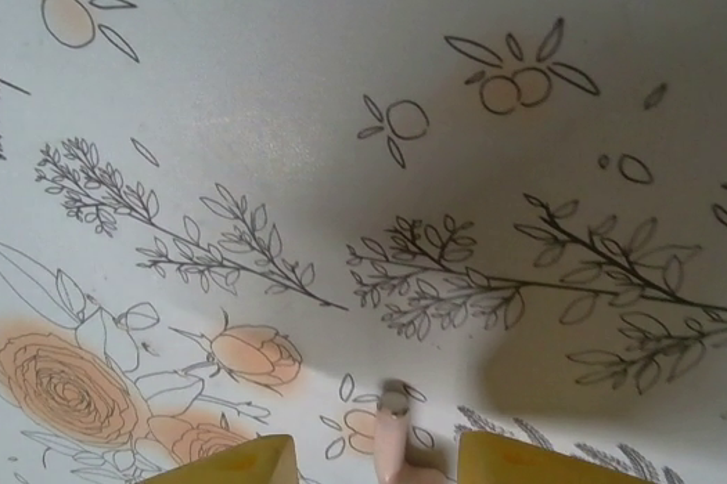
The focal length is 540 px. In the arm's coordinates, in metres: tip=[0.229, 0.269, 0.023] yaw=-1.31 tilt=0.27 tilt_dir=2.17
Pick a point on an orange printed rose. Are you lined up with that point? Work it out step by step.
Orange printed rose: at (57, 382)
Spot straight below the gripper: (391, 409)
Error right in the picture ≈ -0.083 m
Error up in the picture ≈ -0.013 m, after correcting for the viewing angle (in raw pixels, the point is above the landing spot)
Picture right, in the arm's axes = (cos(yaw), sin(yaw)) = (cos(-1.31), sin(-1.31)) = (0.258, -0.966)
Picture up, in the arm's axes = (-sin(yaw), cos(yaw)) = (0.966, 0.258)
Move = error right × picture right + error up × picture up = -0.083 × (0.258, -0.966) + (-0.013) × (0.966, 0.258) = (-0.034, 0.077) m
Goal = tip + move = (0.229, 0.269) + (-0.034, 0.077) = (0.195, 0.346) m
Distance to move = √((-0.034)² + 0.077²) = 0.084 m
Lined up (within 0.02 m)? 0.084 ≥ 0.02, so no
